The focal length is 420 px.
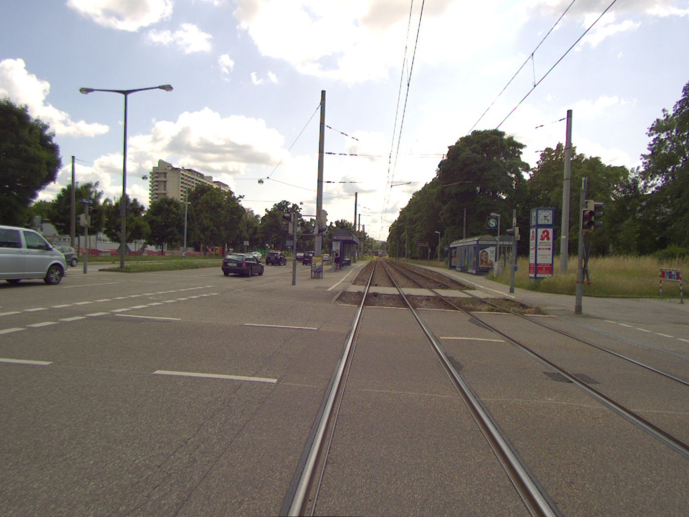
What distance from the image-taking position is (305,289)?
15889 millimetres

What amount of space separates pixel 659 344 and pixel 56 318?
35.9ft

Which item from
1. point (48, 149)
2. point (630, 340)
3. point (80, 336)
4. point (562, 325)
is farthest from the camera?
point (48, 149)

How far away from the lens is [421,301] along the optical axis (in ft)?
49.0

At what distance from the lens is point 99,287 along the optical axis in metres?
13.4

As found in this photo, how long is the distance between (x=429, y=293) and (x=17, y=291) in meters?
13.7

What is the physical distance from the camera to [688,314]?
12704 millimetres

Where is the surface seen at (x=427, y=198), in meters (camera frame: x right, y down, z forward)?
(14.14, -9.91, 73.74)

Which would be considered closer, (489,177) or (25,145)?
(25,145)

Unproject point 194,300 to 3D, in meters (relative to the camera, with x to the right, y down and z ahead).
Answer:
(-4.11, 1.09, 11.37)

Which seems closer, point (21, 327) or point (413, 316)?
point (21, 327)

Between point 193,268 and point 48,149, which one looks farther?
point 48,149

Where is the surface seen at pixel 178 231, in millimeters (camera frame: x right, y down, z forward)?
(-29068, -4586, 72347)

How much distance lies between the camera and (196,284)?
16416 mm

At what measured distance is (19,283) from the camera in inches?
527

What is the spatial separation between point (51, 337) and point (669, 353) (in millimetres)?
9842

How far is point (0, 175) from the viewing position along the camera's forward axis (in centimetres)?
2966

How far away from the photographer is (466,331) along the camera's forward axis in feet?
27.6

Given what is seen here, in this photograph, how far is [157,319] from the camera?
8.09 meters

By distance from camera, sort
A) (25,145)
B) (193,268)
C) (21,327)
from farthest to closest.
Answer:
(25,145)
(193,268)
(21,327)

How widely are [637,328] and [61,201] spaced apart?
57.1 metres

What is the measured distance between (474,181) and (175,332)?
5851cm

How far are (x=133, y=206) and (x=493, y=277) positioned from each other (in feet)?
173
